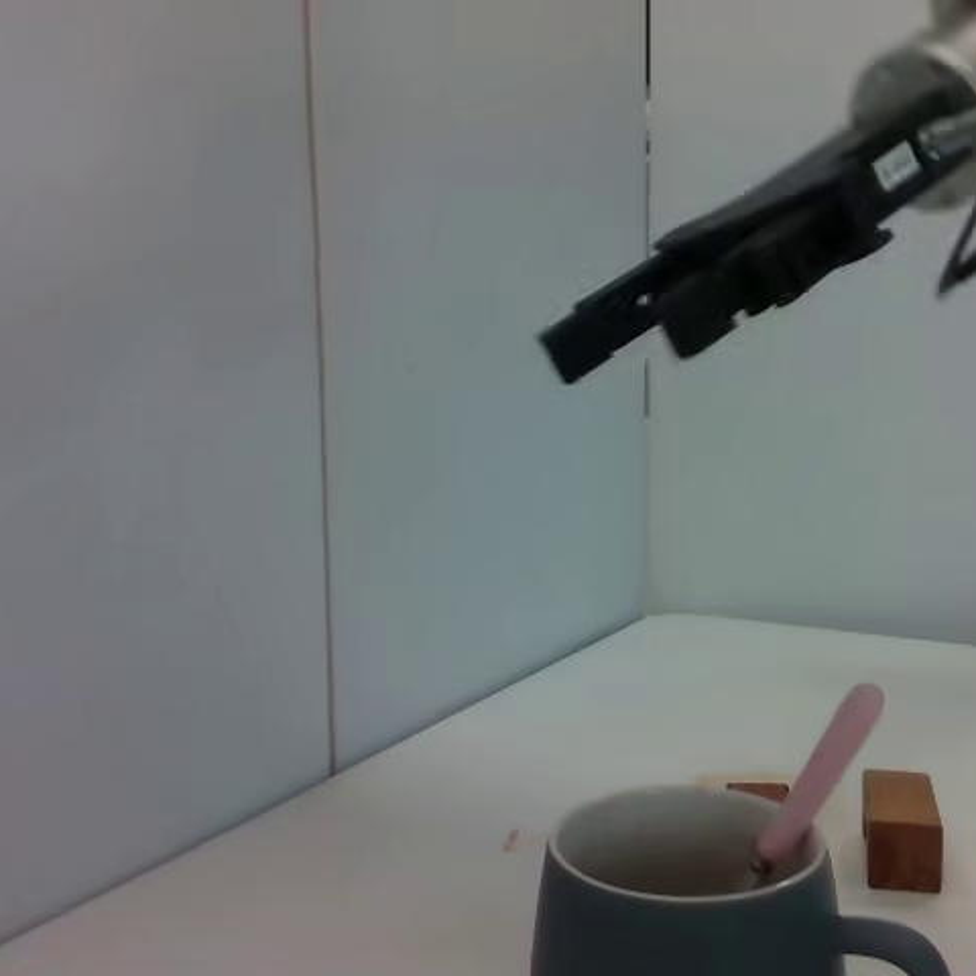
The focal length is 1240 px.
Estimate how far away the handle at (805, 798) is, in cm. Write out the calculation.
Real span: about 6.7 cm
Edge pixels: (759, 876), (874, 686)
Apparent span = sqrt((874 - 759)^2 + (876 - 686)^2) = 222 px
Depth = focal length * real span / apparent span = 1240 * 6.7 / 222 = 37.4 cm
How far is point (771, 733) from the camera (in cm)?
75.0
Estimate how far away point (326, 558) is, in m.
0.68
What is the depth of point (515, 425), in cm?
86.4
